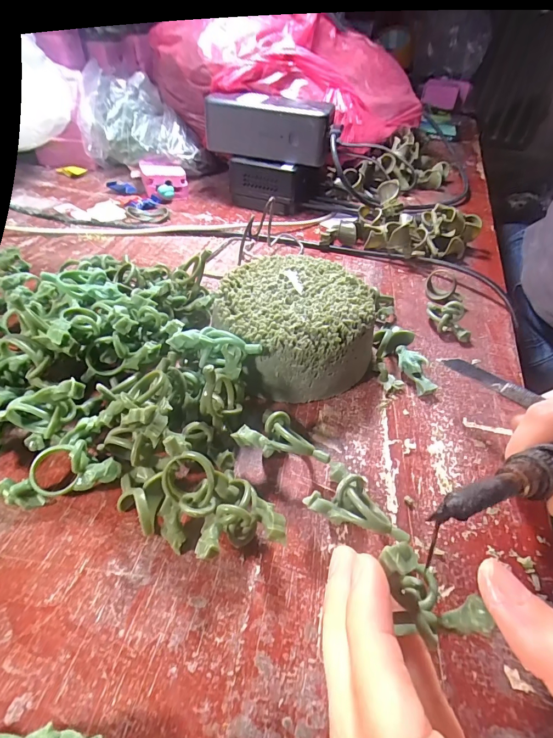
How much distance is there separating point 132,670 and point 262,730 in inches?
1.99

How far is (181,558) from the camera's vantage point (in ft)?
0.54

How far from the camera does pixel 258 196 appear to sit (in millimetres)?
415

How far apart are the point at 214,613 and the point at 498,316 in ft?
0.98

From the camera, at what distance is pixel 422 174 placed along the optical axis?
0.49 m

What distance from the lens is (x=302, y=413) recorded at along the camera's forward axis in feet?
0.74

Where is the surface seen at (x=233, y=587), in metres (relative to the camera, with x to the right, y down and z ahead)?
(-0.018, 0.092, 0.157)

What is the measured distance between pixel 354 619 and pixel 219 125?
43.7 centimetres

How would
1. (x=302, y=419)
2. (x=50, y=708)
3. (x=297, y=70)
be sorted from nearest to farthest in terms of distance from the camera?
(x=50, y=708), (x=302, y=419), (x=297, y=70)

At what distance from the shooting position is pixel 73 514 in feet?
0.57

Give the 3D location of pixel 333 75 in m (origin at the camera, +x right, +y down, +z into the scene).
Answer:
(0.062, -0.317, 0.401)

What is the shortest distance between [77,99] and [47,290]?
0.33 meters

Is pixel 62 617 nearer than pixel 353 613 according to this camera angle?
No

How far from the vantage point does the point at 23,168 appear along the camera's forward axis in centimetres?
46.8

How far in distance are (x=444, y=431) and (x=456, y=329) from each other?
3.90 inches

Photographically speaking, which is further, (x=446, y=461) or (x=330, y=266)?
(x=330, y=266)

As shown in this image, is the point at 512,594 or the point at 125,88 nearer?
the point at 512,594

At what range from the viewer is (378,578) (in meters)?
0.11

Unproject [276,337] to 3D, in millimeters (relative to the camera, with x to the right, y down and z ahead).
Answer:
(0, -18, 207)

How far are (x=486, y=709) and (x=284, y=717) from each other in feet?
0.24

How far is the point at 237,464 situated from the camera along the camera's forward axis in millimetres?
197

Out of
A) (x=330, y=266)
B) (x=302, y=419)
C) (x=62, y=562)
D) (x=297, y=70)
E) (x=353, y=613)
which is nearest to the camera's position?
(x=353, y=613)

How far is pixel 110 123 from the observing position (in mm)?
438
